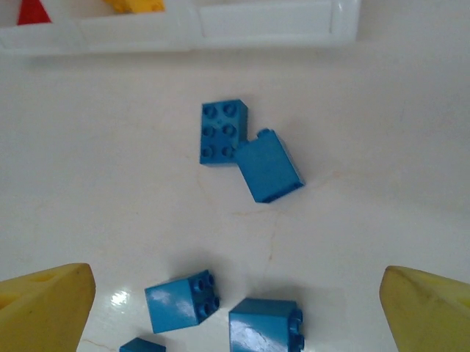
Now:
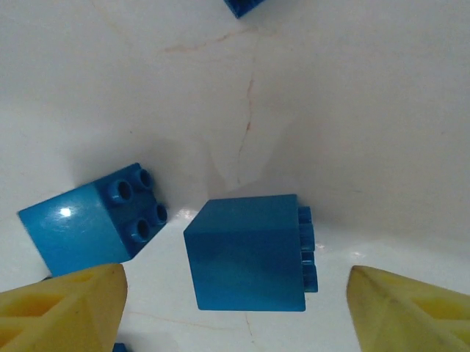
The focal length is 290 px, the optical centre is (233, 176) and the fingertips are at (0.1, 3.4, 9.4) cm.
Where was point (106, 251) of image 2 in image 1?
[185, 317]
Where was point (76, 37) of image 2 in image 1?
[188, 201]
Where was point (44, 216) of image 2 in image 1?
[157, 293]
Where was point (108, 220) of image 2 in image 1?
[190, 300]
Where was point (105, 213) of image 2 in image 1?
[190, 296]
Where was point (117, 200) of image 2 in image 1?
[197, 290]
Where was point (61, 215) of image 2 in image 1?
[166, 294]
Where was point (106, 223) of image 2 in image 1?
[189, 302]
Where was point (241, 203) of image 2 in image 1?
[262, 302]
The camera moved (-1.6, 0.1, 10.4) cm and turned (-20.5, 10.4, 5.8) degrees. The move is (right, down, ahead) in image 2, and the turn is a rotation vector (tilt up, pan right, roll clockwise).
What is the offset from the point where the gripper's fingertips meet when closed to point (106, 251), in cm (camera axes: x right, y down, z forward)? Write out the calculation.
Same point in image 1: (185, 317)
Lens distortion: small, but the point shifts too little to triangulate reliably
Depth ≈ 10.5 cm
Right of the camera = (x − centre x) × depth ÷ focal length = (106 − 233) × 10.5 ÷ 290 = -4.6 cm
Down from the camera = (y − centre y) × depth ÷ focal length = (251 − 176) × 10.5 ÷ 290 = 2.7 cm
Offset = (right, down, depth) − fingertips = (-4.6, 2.7, 10.5) − (0.1, 3.4, 9.4) = (-4.7, -0.7, 1.1) cm
Between the fingers? maybe
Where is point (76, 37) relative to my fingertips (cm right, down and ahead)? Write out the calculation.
Same point in image 1: (188, 201)
Lens distortion: small
Without the rotation = (188, 201) rotated by (20.5, -10.4, -5.8) degrees = (126, 102)
Parallax in y = 102 − 37 = 65 px
Pixels from centre = 102 − 176 = -74 px
Depth = (focal length × move down − pixels from centre × move ahead) ÷ parallax = (290 × 0.1 − (-74) × 10.4) ÷ 65 = (29 − (-769.6)) ÷ 65 = 798.6 ÷ 65 = 12.3 cm
Right of the camera ≈ -6.8 cm
Down from the camera ≈ -6.0 cm
Offset = (right, down, depth) − fingertips = (-6.8, -6.0, 12.3) − (0.1, 3.4, 9.4) = (-6.9, -9.4, 2.9) cm
Between the fingers? no
